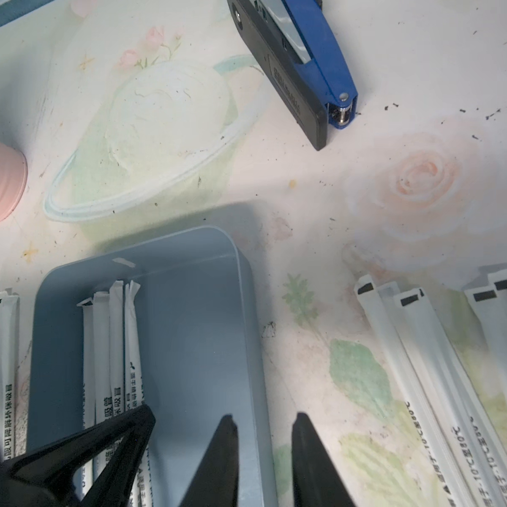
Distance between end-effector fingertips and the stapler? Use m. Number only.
0.257
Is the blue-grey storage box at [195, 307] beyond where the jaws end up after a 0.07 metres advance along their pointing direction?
yes
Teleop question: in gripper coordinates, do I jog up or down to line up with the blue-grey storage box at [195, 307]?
down
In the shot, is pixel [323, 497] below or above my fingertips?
below
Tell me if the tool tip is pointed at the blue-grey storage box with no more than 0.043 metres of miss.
no
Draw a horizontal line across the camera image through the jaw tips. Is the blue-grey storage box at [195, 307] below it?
no
